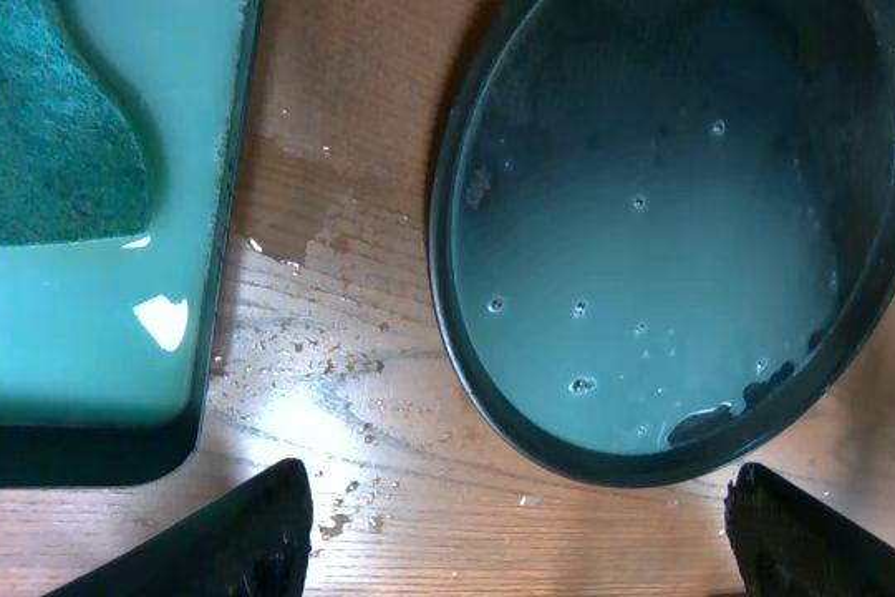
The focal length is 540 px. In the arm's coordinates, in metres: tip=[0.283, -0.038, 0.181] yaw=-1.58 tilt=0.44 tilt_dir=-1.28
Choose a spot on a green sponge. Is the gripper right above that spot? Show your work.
Green sponge: at (62, 135)
Where the gripper would land: (363, 250)
Gap right in the picture ≈ -0.103 m
Gap up in the picture ≈ 0.055 m
Picture right, in the arm's axes = (cos(yaw), sin(yaw)) = (cos(-1.58), sin(-1.58)) = (-0.009, -1.000)
Picture up, in the arm's axes = (-sin(yaw), cos(yaw)) = (1.000, -0.009)
Move = gap right × picture right + gap up × picture up = -0.103 × (-0.009, -1.000) + 0.055 × (1.000, -0.009) = (0.056, 0.103) m
New position = tip + move = (0.283, -0.038) + (0.056, 0.103) = (0.339, 0.065) m
Distance to move = √(0.056² + 0.103²) = 0.117 m
Lined up (within 0.02 m)? 0.117 ≥ 0.02, so no
